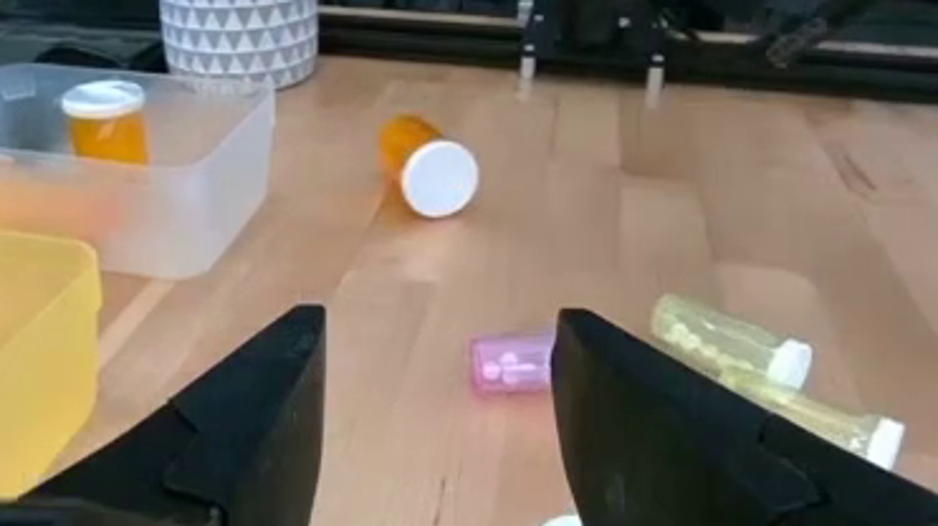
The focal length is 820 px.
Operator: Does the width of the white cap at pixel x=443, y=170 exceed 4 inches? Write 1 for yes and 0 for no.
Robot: 0
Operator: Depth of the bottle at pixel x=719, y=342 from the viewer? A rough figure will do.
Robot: In this image, the depth of the bottle at pixel x=719, y=342 is roughly 14 inches.
